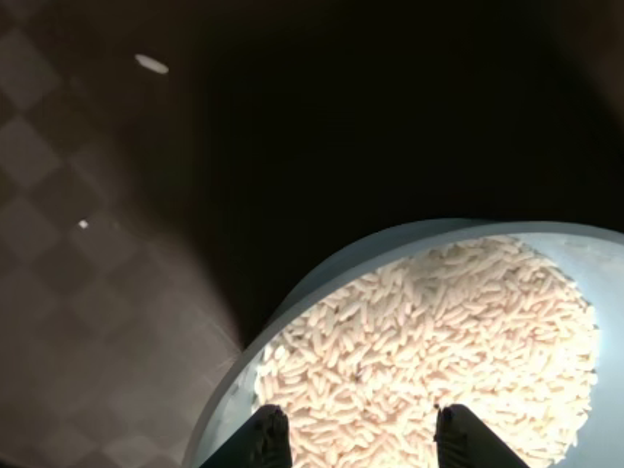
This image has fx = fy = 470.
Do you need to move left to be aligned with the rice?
No.

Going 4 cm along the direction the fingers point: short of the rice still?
No.

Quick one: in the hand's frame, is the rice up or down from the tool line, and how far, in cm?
Around 0.6 cm up, I think.

